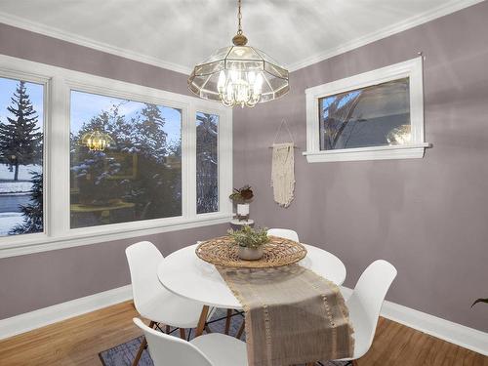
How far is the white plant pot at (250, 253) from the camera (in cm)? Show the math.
Opposite edges: (237, 252), (263, 254)
True size ≈ 15.6 cm
Size in the image = √((263 − 237)² + (254 − 252)²) = 26 px
Focal length ≈ 290 px
Depth = focal length × true size / size in the image = 290 × 15.6 / 26 = 174.0 cm
